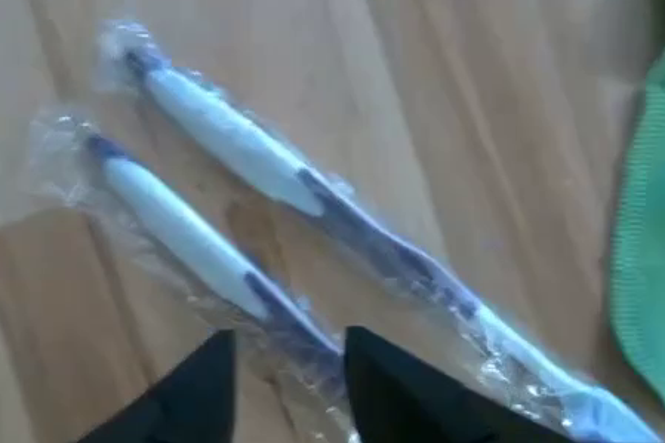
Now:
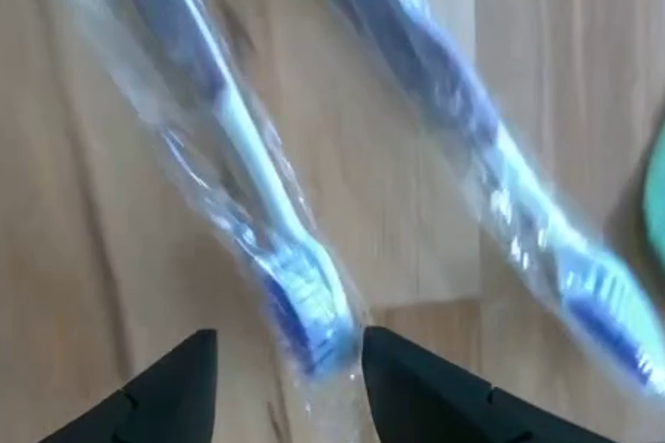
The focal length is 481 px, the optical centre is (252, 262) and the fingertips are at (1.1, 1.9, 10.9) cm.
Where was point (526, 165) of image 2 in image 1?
[508, 327]
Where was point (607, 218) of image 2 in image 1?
[590, 359]
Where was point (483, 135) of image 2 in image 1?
[465, 312]
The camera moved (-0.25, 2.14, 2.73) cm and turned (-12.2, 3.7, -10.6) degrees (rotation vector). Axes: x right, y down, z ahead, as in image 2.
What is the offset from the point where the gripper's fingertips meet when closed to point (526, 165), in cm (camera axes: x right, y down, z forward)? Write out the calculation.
Same point in image 1: (508, 327)
Lens distortion: small
Corrected for the turn = (508, 327) rotated by (12.2, -3.7, 10.6) degrees = (460, 265)
Disparity in y = 265 - 165 = 100 px
Pixels from centre = 265 - 262 = 3 px
Depth = (focal length * move down - pixels from centre * move ahead) / disparity = (481 * 2.14 - 3 * 2.73) / 100 = (1029.34 - 8.19) / 100 = 1021.15 / 100 = 10.2 cm
Right of the camera = (x - centre x) * depth / focal length = (526 - 252) * 10.2 / 481 = 5.8 cm
Down from the camera = (y - centre y) * depth / focal length = (165 - 262) * 10.2 / 481 = -2.1 cm
From the fingertips = (right, down, depth) - fingertips = (5.8, -2.1, 10.2) - (1.1, 1.9, 10.9) = (4.7, -4.0, -0.7) cm
Between the fingers? no
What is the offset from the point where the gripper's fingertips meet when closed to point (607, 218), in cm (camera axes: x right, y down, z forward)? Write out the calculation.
Same point in image 1: (590, 359)
Lens distortion: small
Corrected for the turn = (590, 359) rotated by (12.2, -3.7, 10.6) degrees = (524, 307)
Disparity in y = 307 - 218 = 89 px
Pixels from centre = 307 - 262 = 45 px
Depth = (focal length * move down - pixels from centre * move ahead) / disparity = (481 * 2.14 - 45 * 2.73) / 89 = (1029.34 - 122.85) / 89 = 906.49 / 89 = 10.2 cm
Right of the camera = (x - centre x) * depth / focal length = (607 - 252) * 10.2 / 481 = 7.5 cm
Down from the camera = (y - centre y) * depth / focal length = (218 - 262) * 10.2 / 481 = -0.9 cm
From the fingertips = (right, down, depth) - fingertips = (7.5, -0.9, 10.2) - (1.1, 1.9, 10.9) = (6.4, -2.8, -0.7) cm
Between the fingers? no
